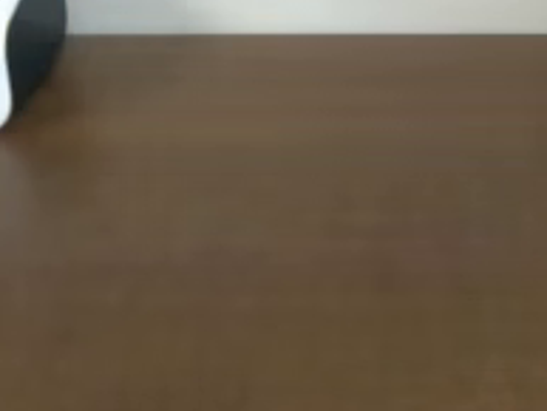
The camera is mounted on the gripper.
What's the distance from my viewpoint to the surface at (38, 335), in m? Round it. It's roughly 0.39 m from the lens.
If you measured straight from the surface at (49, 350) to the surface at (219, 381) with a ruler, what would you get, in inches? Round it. Close to 3 in.
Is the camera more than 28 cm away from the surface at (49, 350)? yes
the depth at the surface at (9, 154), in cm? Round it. Somewhere near 52 cm.
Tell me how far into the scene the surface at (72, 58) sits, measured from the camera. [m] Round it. About 0.62 m from the camera.
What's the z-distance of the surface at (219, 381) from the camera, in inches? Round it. About 14 in.
